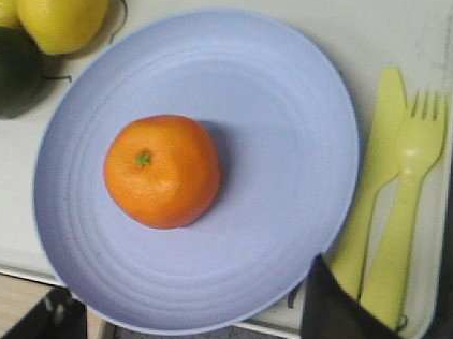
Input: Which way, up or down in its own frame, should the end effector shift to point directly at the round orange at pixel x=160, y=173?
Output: down
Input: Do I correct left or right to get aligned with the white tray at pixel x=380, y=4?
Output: right
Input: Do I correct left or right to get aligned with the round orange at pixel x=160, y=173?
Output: left
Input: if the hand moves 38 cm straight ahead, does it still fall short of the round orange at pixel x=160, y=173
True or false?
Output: false
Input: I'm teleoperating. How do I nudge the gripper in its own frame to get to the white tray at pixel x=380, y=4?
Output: right 13.1 cm, up 5.4 cm and forward 28.2 cm
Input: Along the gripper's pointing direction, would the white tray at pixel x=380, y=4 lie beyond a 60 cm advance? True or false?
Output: false
